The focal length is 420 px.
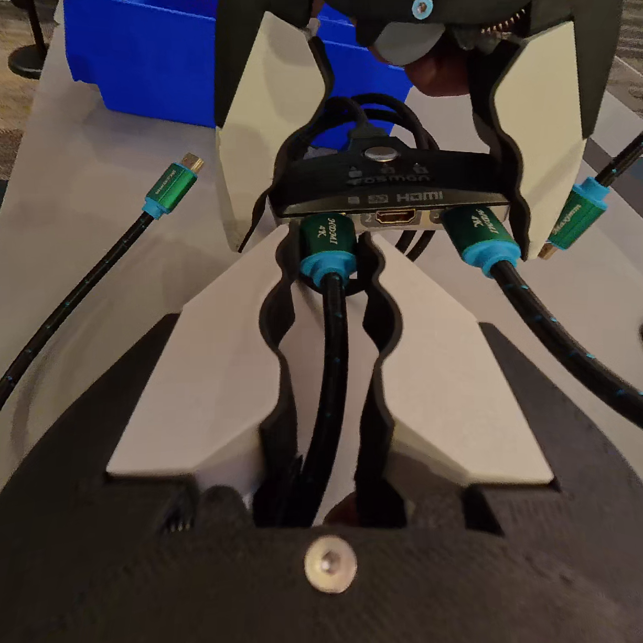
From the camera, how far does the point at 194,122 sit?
383mm

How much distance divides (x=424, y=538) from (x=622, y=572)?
0.083 ft

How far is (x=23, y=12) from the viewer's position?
1.762 m

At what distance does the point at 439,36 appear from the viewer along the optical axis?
136 millimetres

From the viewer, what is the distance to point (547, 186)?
14.8cm

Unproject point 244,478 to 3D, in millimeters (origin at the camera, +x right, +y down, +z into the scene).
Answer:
(-13, 25, 73)

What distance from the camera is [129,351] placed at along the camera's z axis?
87 millimetres

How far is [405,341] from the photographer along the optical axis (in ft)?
0.290

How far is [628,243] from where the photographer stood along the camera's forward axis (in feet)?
1.299

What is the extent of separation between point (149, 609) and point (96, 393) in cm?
4.0

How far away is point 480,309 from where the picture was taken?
0.319m

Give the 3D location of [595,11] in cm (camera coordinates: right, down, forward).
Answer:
(8.0, -9.1, 11.1)

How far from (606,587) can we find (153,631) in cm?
5.2

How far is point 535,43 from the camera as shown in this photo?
4.60 inches

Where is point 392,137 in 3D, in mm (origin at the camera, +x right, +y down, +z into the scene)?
(31, -83, 178)
